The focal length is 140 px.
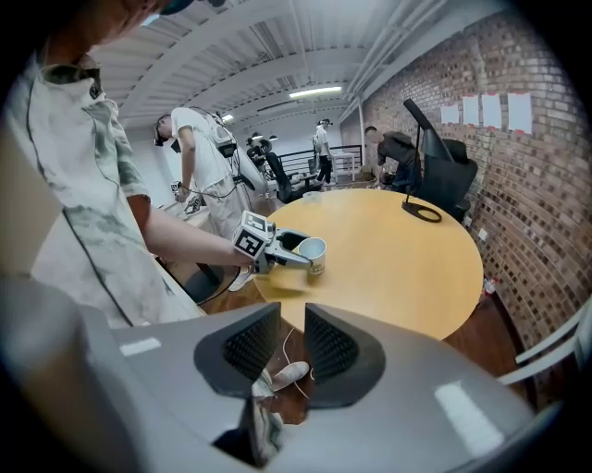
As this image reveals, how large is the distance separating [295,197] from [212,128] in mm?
1160

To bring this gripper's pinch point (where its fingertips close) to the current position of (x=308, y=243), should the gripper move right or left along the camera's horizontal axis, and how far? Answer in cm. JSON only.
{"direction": "right", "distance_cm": 3.8}

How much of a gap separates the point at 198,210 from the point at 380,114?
3798 millimetres

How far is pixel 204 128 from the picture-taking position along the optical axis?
69.8cm

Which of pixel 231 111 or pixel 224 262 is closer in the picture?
pixel 224 262

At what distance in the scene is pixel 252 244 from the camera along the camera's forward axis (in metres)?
0.27

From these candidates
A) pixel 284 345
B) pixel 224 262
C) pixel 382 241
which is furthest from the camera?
pixel 284 345

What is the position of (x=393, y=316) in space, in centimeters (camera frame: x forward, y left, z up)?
(23.5, -20.4, -17.2)

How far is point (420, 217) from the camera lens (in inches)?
19.57

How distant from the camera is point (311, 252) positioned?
36.9cm

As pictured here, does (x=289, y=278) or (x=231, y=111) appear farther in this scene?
(x=231, y=111)

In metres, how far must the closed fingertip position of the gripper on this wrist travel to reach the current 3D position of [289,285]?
0.26

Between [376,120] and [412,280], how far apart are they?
12.709 ft

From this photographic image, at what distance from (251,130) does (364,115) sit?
3716mm

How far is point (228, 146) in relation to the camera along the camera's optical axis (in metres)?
0.81

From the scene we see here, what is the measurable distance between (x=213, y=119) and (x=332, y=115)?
16.651 ft

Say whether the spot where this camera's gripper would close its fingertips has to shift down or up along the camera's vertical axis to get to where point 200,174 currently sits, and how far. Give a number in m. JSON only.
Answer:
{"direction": "up", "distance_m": 0.464}

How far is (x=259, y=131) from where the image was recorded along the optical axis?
13.786ft

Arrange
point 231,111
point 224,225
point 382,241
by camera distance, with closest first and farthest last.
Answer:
1. point 382,241
2. point 224,225
3. point 231,111

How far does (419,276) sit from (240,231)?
448 mm

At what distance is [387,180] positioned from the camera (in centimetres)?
200.5

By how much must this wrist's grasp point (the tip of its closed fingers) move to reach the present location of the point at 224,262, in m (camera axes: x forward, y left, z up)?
(0.198, 0.162, -0.013)

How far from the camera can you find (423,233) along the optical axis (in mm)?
421

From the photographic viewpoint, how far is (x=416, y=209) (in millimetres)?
542

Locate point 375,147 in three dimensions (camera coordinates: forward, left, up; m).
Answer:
(3.003, -2.032, 2.262)

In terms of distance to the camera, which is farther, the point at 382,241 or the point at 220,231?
the point at 220,231

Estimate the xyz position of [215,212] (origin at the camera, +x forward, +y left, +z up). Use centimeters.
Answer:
(94.4, 59.1, 16.0)
